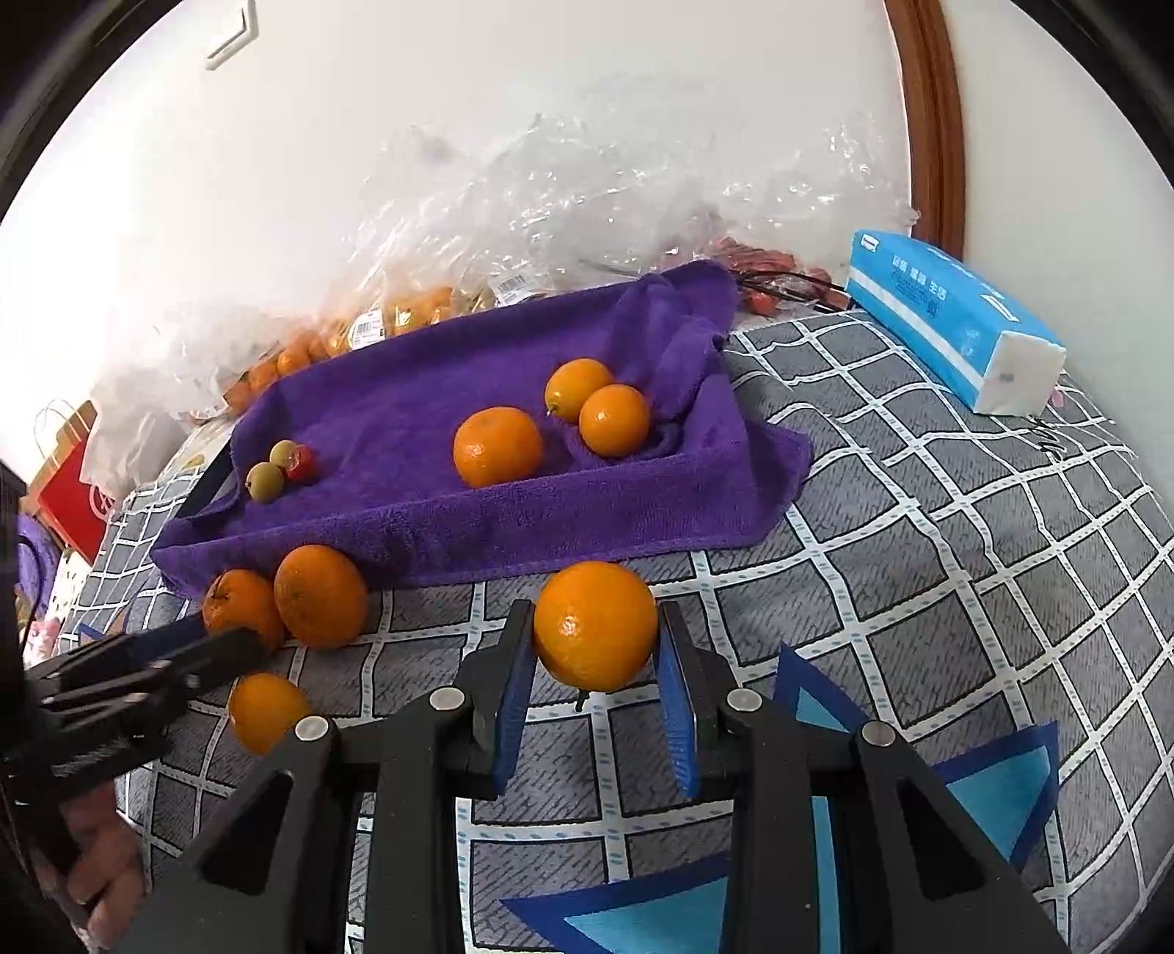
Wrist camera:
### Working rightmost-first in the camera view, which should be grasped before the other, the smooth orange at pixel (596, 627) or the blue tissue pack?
The blue tissue pack.

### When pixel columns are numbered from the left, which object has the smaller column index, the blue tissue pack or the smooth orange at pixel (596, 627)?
The smooth orange.

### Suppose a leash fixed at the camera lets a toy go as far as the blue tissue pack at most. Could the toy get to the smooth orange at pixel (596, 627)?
Yes.

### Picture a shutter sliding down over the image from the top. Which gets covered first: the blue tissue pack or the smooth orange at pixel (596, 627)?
The blue tissue pack.

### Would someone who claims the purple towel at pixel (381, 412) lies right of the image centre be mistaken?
Yes.

